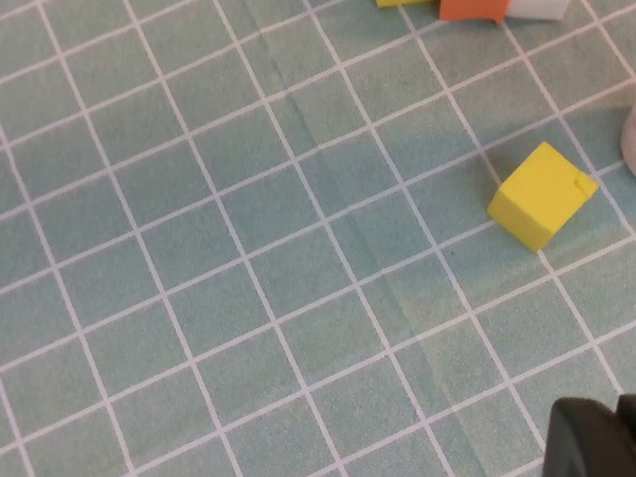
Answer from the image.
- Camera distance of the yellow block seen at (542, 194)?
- 36.8 cm
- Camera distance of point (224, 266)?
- 40.3 cm
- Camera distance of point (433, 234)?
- 40.2 cm
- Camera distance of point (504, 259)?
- 39.6 cm
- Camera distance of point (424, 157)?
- 41.4 cm
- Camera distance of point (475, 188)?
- 40.8 cm
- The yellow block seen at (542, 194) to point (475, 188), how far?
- 4.7 cm
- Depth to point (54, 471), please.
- 37.7 cm
